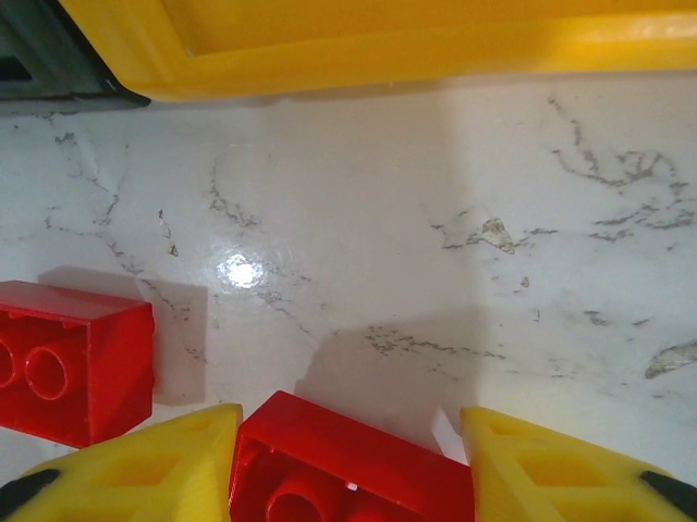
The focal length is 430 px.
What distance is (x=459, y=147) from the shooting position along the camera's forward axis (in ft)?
0.292

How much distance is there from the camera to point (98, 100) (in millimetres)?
83

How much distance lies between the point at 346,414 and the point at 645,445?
0.063m

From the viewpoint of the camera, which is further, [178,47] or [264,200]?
[264,200]

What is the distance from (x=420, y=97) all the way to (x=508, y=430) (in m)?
0.068

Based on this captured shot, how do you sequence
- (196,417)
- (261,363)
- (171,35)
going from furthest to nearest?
1. (261,363)
2. (196,417)
3. (171,35)

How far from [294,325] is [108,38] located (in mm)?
68

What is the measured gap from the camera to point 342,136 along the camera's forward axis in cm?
9.5

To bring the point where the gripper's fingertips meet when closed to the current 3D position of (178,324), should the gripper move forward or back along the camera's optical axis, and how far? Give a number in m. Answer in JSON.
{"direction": "forward", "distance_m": 0.021}

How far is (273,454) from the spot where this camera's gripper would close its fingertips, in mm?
18

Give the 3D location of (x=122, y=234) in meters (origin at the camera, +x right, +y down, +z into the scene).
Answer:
(-0.061, -0.008, 0.115)

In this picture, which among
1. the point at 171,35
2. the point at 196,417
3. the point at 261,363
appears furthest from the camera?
the point at 261,363

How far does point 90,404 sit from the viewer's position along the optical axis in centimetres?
9.4

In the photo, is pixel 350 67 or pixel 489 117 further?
pixel 489 117

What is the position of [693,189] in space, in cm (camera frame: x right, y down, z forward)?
(6.4, -1.4, 7.9)

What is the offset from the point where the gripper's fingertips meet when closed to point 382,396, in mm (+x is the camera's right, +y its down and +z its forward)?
(8, -5, 8)

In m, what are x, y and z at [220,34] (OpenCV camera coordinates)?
(-0.018, -0.033, 0.061)

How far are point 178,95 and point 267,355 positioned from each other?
6.3 cm

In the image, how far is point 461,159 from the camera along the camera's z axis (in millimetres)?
89

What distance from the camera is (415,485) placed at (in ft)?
0.271

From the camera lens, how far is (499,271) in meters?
0.090

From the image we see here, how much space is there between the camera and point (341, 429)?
0.096m

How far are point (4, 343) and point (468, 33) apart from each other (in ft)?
0.393

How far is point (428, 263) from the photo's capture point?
9.4 cm

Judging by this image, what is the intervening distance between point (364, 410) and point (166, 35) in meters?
0.085

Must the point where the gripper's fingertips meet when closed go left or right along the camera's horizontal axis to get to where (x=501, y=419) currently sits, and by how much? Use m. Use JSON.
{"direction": "right", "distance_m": 0.029}
